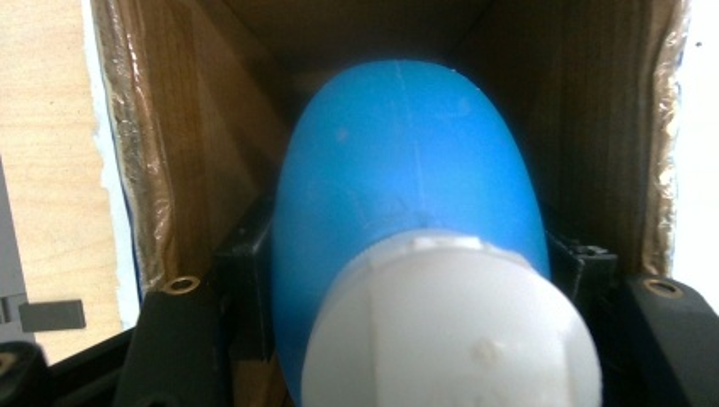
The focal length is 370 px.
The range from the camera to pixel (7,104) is 24.3 cm.
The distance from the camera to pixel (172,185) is 7.8 cm.
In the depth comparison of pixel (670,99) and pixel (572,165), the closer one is pixel (670,99).
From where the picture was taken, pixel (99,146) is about 24.2 cm away.
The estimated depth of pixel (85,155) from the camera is 24.3 cm.
